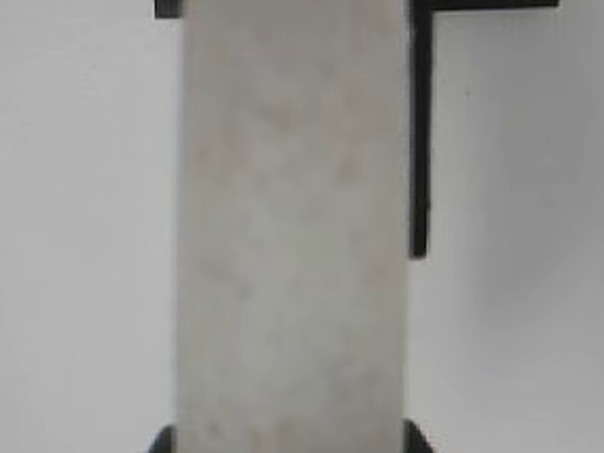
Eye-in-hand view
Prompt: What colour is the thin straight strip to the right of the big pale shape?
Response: It is black.

Prompt: Guess how far the point seen at column 293, row 207 is from the lens. (Unit: inches) No need to be exact. Leave out the unit.
Response: 3

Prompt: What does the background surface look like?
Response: It is a plain, smooth, light grey or whitish surface.

Prompt: In this photo, does point column 523, row 28 lie less than 14 inches from the point the shot was taken from? Yes or no?
Response: yes

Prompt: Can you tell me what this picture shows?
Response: A blurry, pale greyish-beige slab with faint brownish spots fills the middle of the view, in front of a plain light grey surface with thin black bars or strips near the top.

Prompt: Please give distance of point column 523, row 28 from point column 304, row 178. (Unit: inches) No need to be exact. Leave out the unit.
Response: 6

